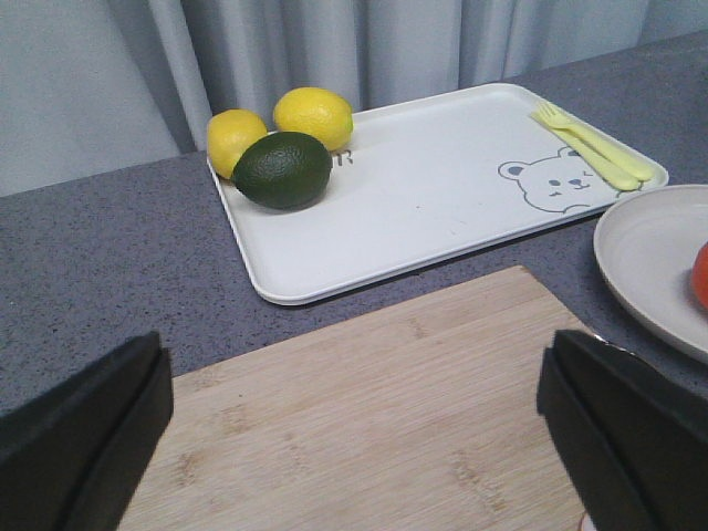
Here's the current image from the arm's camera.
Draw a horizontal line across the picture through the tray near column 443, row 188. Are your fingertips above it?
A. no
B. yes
A. no
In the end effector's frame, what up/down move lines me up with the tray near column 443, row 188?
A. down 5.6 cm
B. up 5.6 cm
A. down 5.6 cm
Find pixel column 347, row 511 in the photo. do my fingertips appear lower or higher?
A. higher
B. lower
A. higher
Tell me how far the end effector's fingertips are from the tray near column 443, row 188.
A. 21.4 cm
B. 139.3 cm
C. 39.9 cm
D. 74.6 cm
C. 39.9 cm
